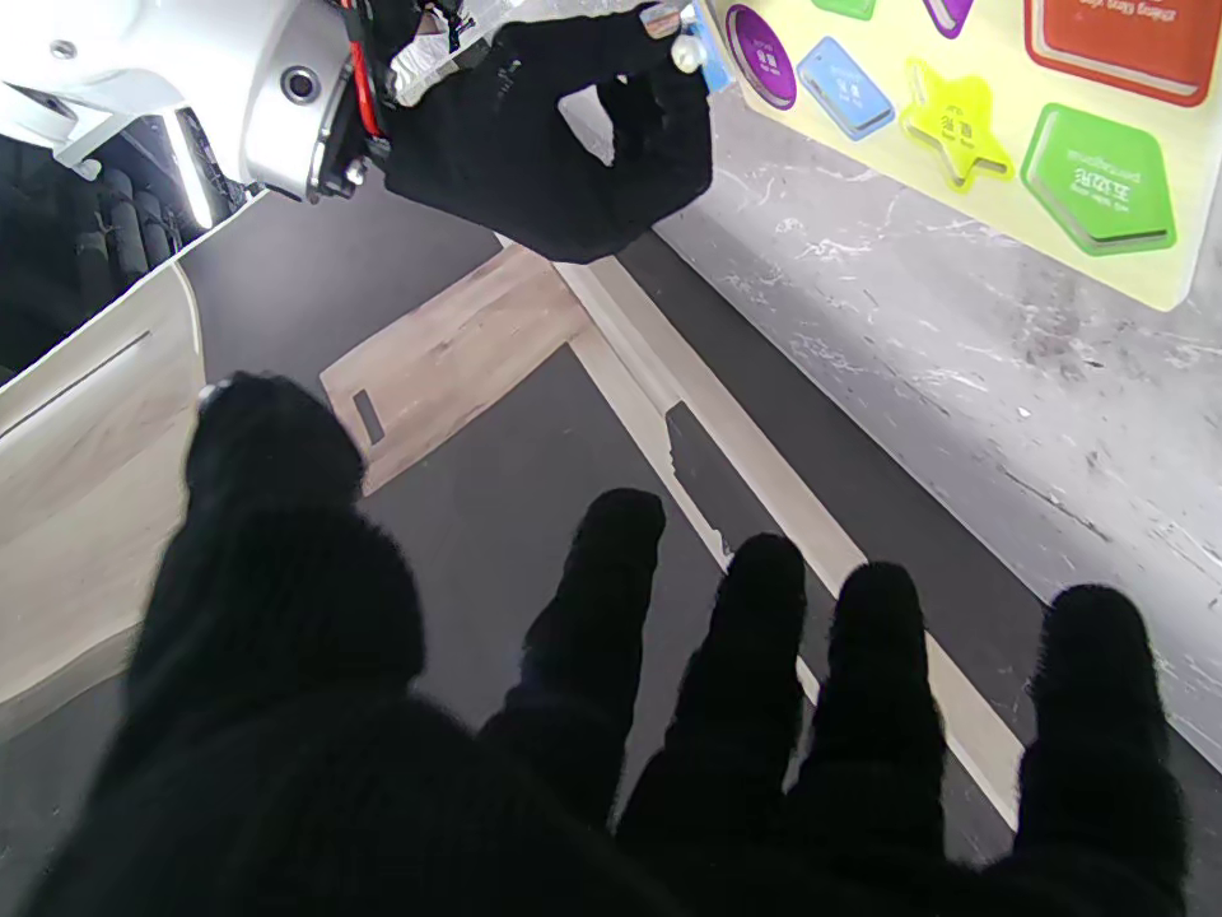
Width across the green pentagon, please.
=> 4.4 centimeters
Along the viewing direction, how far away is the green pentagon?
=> 19.4 centimeters
